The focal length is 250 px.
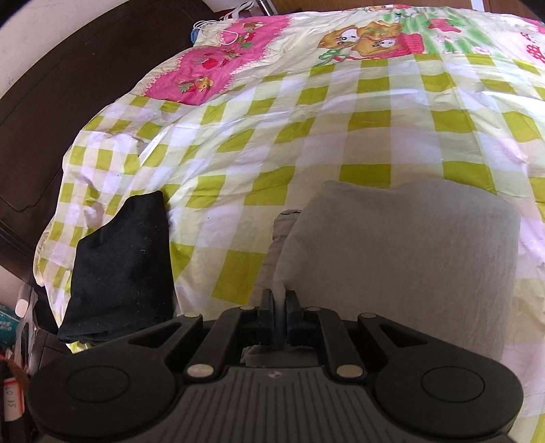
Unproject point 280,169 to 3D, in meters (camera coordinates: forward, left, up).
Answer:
(0.307, -0.007, 0.084)

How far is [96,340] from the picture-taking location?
264mm

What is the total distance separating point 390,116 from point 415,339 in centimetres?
29.8

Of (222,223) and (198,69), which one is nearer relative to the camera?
(222,223)

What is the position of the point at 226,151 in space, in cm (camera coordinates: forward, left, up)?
(39.6, 7.9, 14.1)

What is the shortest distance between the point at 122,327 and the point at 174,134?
0.416 meters

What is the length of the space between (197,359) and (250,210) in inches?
9.57

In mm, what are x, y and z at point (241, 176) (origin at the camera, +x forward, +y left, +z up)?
(340, 45, 84)

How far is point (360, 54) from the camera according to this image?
0.428 meters

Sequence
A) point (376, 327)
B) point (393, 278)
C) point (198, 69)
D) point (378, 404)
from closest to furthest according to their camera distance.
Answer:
point (378, 404) < point (376, 327) < point (393, 278) < point (198, 69)

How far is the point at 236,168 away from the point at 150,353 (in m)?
0.321

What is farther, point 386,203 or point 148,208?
point 148,208

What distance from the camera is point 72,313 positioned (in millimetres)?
274

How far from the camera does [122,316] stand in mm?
256

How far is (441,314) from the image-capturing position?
123 mm

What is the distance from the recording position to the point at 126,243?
332mm

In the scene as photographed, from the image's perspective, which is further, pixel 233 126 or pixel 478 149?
pixel 233 126

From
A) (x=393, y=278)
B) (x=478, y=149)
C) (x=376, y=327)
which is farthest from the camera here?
(x=478, y=149)

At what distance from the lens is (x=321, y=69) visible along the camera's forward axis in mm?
447

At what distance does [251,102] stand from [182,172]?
0.673 feet

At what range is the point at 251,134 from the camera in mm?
398

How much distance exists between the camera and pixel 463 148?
0.203 meters

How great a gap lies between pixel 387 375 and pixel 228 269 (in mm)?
229
